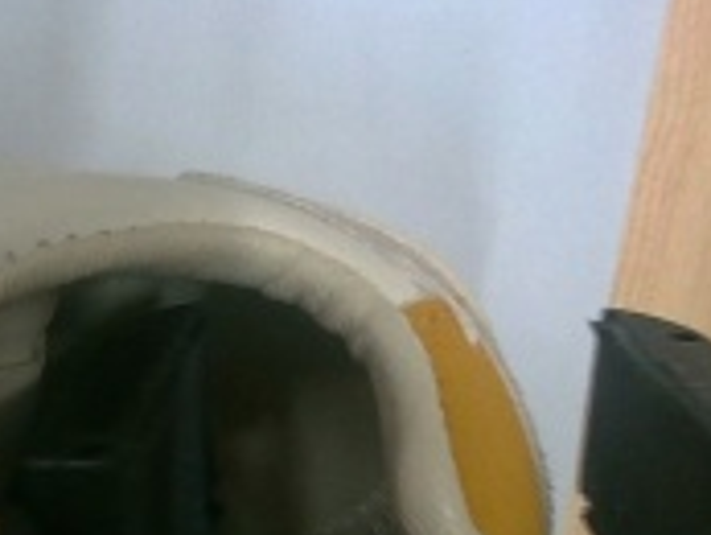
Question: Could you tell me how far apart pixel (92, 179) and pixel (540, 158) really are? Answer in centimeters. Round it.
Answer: 7 cm

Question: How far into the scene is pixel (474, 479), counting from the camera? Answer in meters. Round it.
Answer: 0.08 m

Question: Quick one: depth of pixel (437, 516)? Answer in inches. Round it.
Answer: 3 in

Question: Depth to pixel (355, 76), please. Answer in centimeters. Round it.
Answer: 13 cm

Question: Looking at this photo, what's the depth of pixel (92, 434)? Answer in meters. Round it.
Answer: 0.07 m

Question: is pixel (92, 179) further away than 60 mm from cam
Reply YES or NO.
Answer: YES

